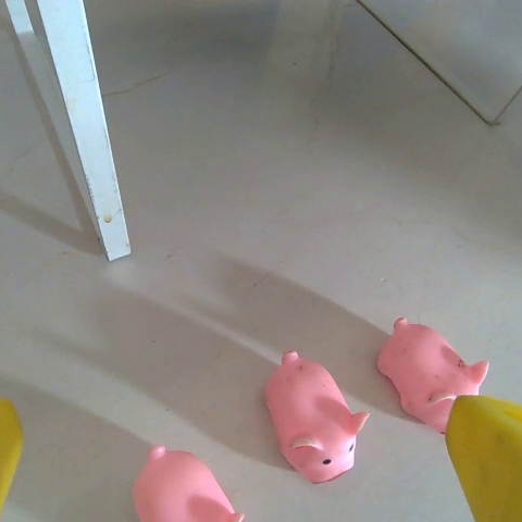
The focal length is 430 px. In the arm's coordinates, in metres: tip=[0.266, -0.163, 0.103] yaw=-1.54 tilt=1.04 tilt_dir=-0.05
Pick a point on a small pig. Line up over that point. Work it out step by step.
Small pig: at (315, 424)
Where the gripper would land: (208, 466)
Error right in the image ~ 0.039 m
Error up in the image ~ 0.014 m
Image right, in the arm's axes = (cos(yaw), sin(yaw)) = (cos(-1.54), sin(-1.54)) = (0.031, -1.000)
Image up, in the arm's axes = (-sin(yaw), cos(yaw)) = (1.000, 0.031)
Move = error right * image right + error up * image up = 0.039 * (0.031, -1.000) + 0.014 * (1.000, 0.031) = (0.015, -0.039) m
Target = tip + move = (0.266, -0.163) + (0.015, -0.039) = (0.281, -0.202) m
Length of the move = sqrt(0.015**2 + (-0.039)**2) = 0.042 m
Lined up already (within 0.02 m)? 0.042 >= 0.02, so no
